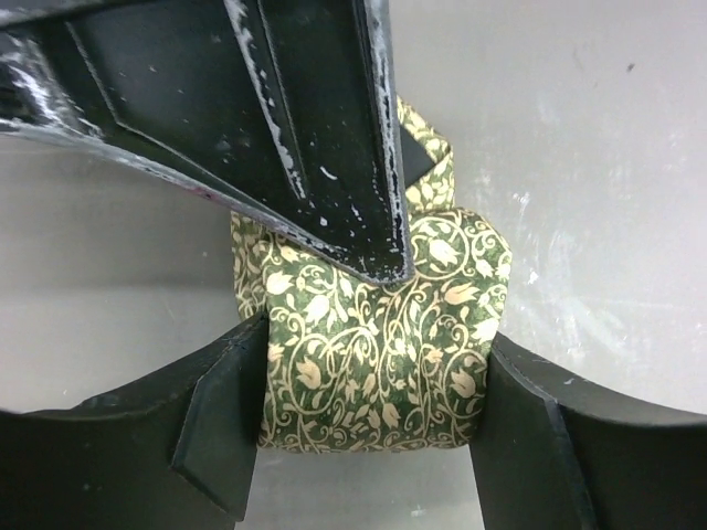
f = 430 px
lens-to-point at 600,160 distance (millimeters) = 167
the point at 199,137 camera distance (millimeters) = 87
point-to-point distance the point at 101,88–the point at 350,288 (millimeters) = 68
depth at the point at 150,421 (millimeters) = 65
